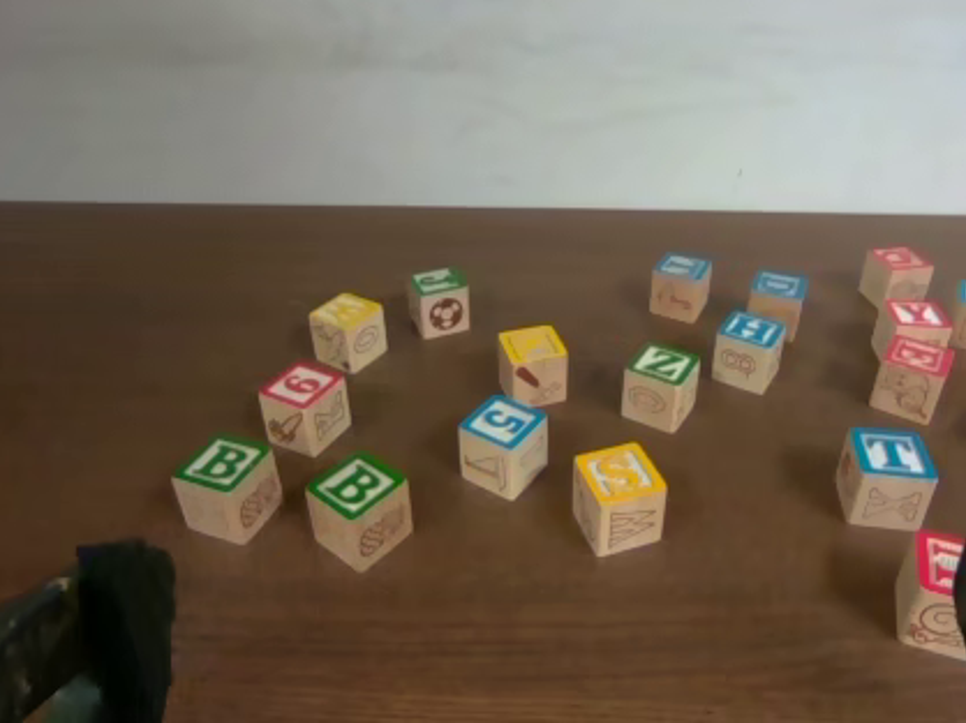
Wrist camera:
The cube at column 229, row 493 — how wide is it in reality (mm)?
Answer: 47 millimetres
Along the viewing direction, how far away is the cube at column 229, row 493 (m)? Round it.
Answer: 0.30 metres
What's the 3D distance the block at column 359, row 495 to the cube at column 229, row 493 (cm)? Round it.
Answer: 5 centimetres
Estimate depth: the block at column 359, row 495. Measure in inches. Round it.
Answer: 12 inches
